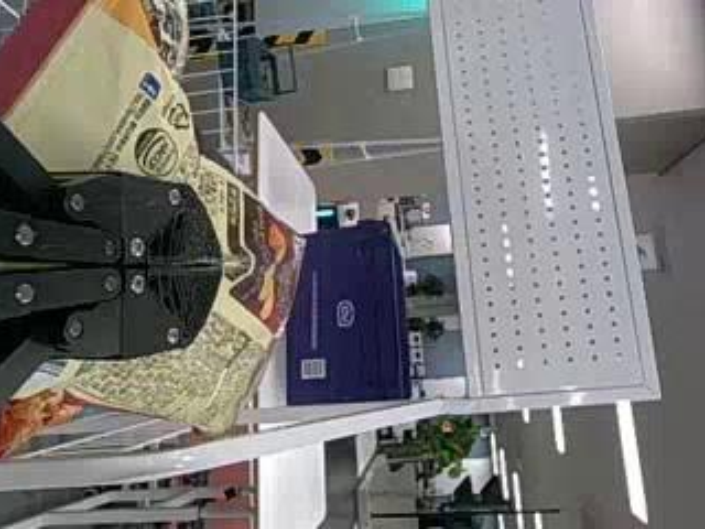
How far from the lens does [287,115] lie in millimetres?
2492

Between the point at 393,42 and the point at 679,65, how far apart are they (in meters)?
1.369

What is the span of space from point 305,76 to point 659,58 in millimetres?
1728

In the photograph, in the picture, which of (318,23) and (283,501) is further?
(318,23)

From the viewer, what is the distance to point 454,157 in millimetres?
527

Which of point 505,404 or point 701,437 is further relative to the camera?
point 701,437

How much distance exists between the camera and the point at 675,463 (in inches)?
110.62

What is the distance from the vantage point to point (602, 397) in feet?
1.493

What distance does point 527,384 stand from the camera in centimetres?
46.9

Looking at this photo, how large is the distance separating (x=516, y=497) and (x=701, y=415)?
132.58 inches

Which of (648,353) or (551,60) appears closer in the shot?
(648,353)

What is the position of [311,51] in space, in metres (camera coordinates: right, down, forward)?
(-0.210, -1.115, 2.512)

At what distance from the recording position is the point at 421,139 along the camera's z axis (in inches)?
71.75

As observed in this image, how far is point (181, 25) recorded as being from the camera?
0.577 meters

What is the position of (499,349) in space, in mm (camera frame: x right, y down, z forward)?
(150, 87, 481)

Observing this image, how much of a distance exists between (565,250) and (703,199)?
8.246ft

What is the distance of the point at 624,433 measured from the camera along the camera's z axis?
3.368 m

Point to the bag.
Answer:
(228,364)
